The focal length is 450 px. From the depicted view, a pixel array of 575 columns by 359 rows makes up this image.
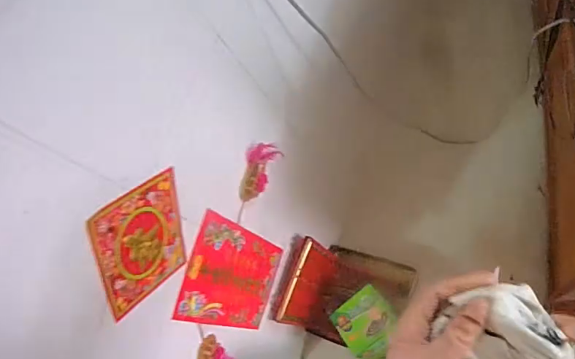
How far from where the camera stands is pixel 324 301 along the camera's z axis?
111.4 centimetres

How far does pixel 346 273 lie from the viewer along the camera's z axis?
1.198 meters

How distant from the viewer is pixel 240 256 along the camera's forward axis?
2.694 feet

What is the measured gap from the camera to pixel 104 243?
52.1cm

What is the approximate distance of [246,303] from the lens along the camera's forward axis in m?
0.867

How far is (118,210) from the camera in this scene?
1.762 ft

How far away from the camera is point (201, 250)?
71.1 cm

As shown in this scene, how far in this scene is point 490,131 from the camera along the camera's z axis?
4.035ft

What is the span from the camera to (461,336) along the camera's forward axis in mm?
288
